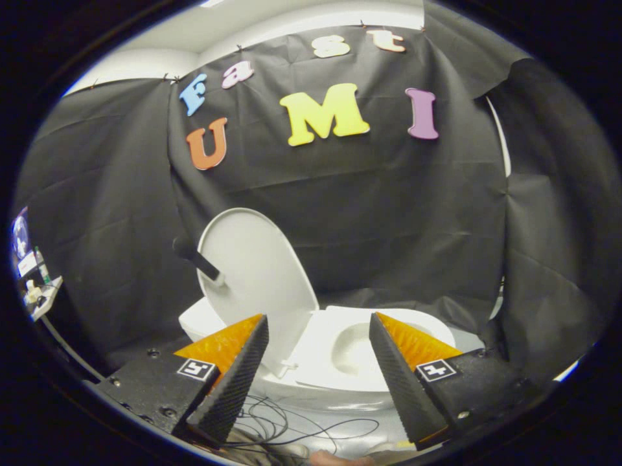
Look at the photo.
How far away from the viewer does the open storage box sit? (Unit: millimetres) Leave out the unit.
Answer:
open storage box not found
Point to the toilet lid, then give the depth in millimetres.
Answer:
(256, 268), 484 mm
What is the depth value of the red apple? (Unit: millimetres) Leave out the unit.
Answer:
not in this picture
